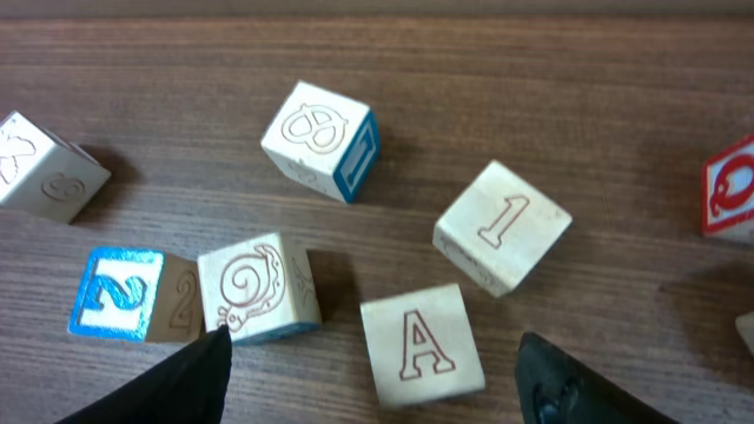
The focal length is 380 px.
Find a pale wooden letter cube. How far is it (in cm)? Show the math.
Position in the image: (417, 329)
Opposite edges: (411, 293), (433, 399)
Span in pixels = √((433 - 411)² + (399 - 293)²) = 108 px
Physical span ≈ 3.0 cm
Depth = focal length · physical span / span in pixels = 380 · 3.0 / 108 = 10.6 cm
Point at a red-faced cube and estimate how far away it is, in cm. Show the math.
Position in the image: (728, 169)
Opposite edges: (728, 148), (728, 238)
Span in pixels = 238 - 148 = 90 px
Physical span ≈ 3.1 cm
Depth = focal length · physical span / span in pixels = 380 · 3.1 / 90 = 13.1 cm
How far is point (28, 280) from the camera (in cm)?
16.5
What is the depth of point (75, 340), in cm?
15.4
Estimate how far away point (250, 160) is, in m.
0.170
